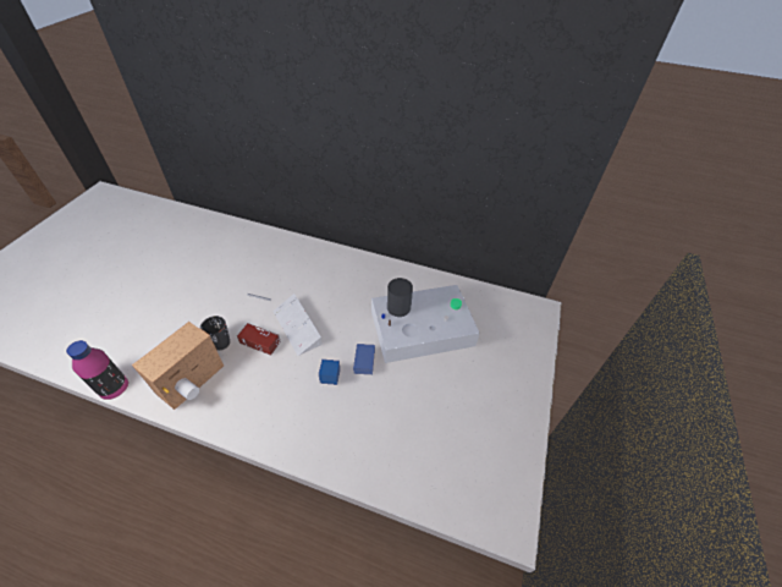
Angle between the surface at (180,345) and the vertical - 90 deg
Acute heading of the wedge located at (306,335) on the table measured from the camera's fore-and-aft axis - 34 deg
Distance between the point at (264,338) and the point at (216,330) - 0.100 m
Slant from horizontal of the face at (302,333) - 27 deg
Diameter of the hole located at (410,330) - 0.033 m
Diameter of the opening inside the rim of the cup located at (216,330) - 0.041 m
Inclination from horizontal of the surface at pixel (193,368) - 90 deg
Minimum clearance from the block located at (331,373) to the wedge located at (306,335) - 0.050 m
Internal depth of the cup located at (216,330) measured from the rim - 0.055 m
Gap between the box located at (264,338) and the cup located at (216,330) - 0.016 m
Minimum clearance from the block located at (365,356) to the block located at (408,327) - 0.013 m
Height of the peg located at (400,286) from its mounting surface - 0.062 m
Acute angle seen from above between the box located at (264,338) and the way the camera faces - 70 deg
